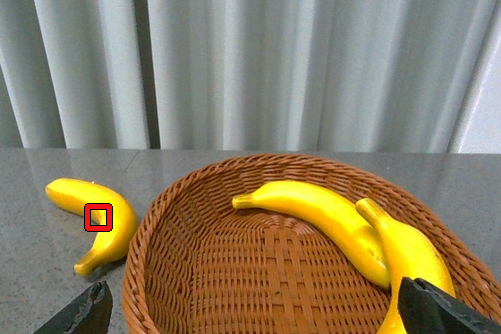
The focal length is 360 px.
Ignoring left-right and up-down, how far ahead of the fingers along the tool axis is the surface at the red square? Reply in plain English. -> Still 254 mm.
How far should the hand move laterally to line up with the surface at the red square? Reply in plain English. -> Should be 137 mm left.
